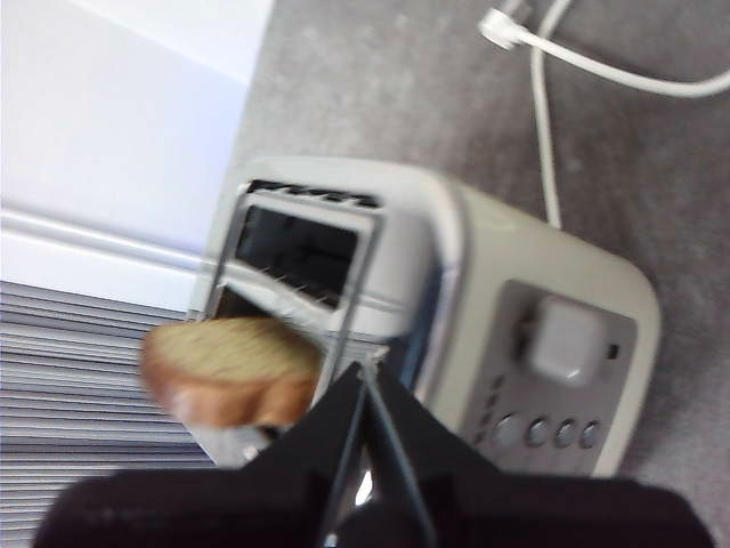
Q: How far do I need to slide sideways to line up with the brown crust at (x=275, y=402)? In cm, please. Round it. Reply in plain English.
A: Around 4 cm to the left.
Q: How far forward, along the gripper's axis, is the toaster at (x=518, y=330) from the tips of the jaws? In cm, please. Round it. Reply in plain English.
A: Around 7 cm to go.
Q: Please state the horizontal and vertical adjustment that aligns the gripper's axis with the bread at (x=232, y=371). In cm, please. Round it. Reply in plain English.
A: The sideways and vertical offset from the gripper's axis to the bread at (x=232, y=371) is 7 cm to the left and 5 cm down.
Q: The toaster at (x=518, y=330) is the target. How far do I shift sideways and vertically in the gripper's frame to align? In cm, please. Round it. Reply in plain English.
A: The gripper should go 5 cm to the right and 2 cm down.
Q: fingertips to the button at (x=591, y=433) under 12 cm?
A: no
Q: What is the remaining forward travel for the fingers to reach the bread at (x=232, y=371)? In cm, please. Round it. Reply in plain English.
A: Roughly 10 cm.
